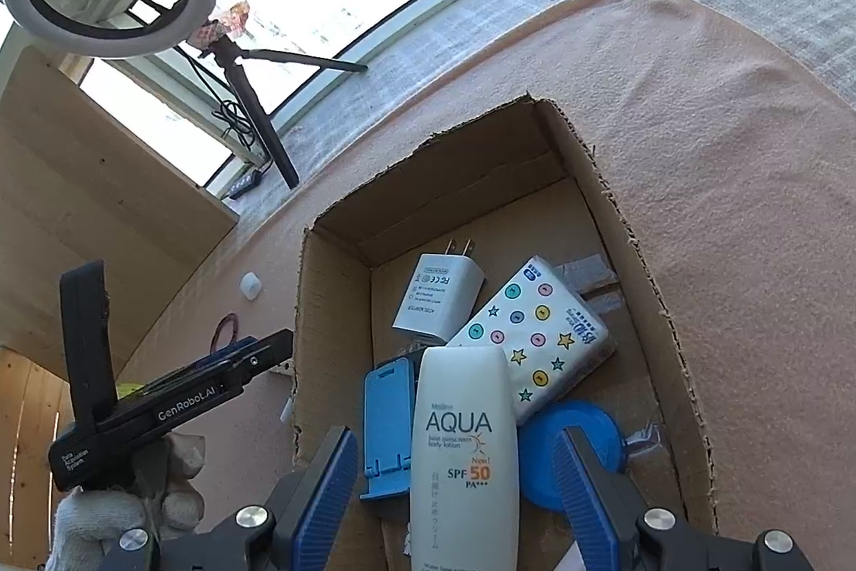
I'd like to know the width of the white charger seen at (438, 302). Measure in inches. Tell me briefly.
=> It's about 1.5 in across.
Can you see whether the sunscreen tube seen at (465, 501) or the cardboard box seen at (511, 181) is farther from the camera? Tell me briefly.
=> That's the cardboard box.
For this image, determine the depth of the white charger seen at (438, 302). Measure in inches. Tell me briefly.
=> Looks like 8.6 in.
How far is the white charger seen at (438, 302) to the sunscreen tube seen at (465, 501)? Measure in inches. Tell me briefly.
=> Roughly 4.0 in.
